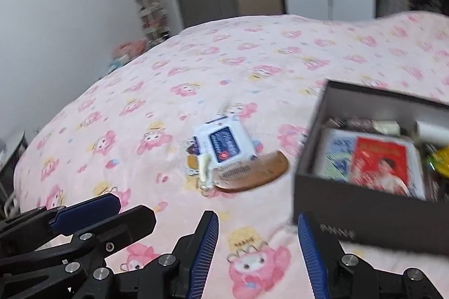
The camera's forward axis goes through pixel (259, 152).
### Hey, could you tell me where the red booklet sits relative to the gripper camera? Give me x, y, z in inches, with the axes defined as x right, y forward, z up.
(7.0, 11.9, -0.5)

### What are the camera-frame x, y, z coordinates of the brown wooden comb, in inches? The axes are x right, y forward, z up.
(-0.9, 14.2, -1.1)

